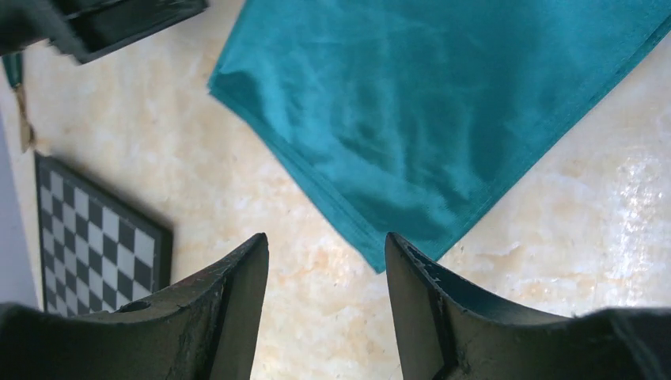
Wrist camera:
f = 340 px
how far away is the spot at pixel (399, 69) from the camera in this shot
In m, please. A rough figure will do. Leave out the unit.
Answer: 0.23
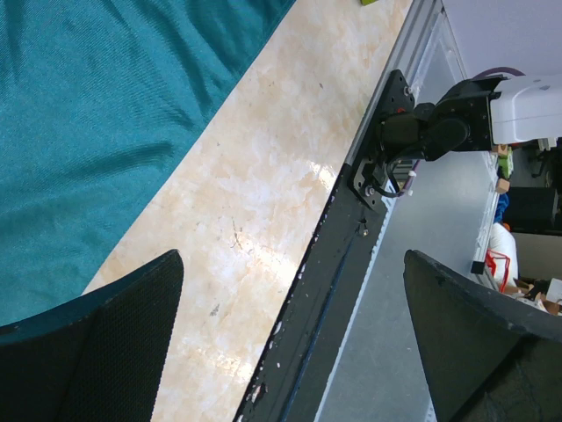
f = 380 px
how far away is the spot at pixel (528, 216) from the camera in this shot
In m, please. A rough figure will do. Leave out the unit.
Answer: 3.76
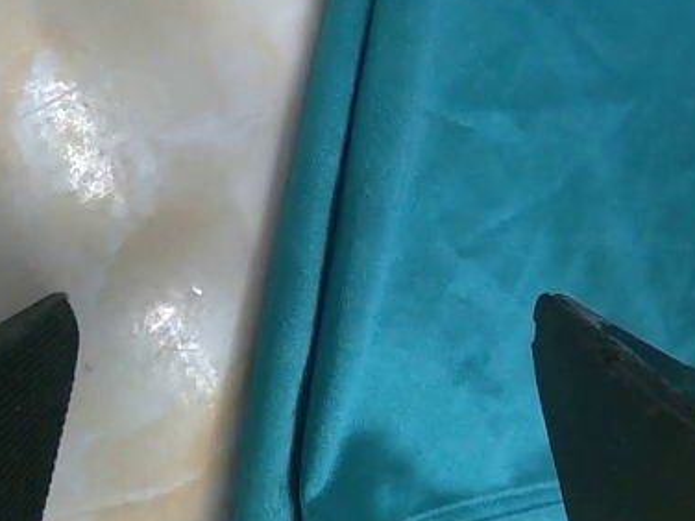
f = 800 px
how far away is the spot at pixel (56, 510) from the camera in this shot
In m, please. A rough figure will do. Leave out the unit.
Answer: 0.16
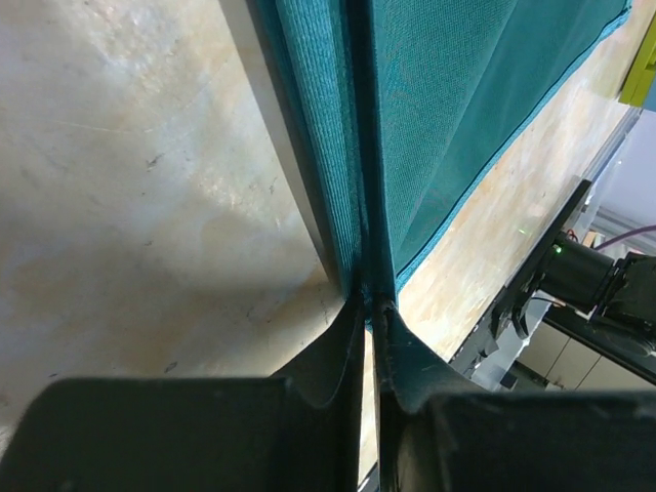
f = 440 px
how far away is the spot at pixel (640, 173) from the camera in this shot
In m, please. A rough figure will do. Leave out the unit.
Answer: 0.65
